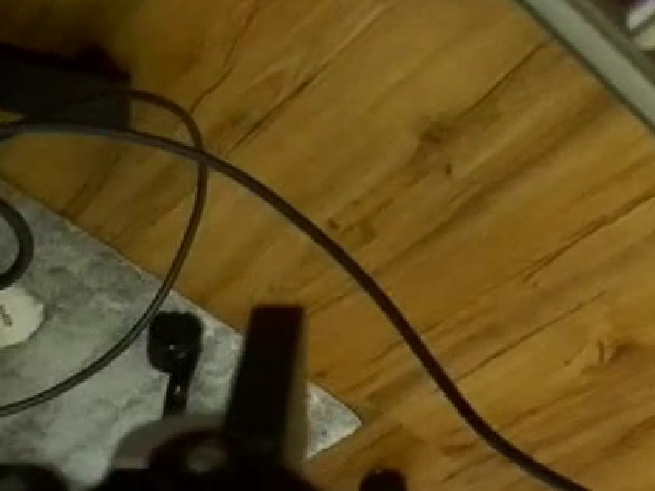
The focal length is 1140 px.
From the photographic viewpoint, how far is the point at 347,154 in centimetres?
119.7

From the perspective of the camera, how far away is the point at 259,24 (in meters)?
1.12

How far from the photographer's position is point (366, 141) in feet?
3.87

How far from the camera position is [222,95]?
118.0 centimetres

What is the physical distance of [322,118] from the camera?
46.22 inches

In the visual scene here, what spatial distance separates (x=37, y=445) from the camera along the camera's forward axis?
5.348 feet

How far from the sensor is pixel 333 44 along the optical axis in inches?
43.84
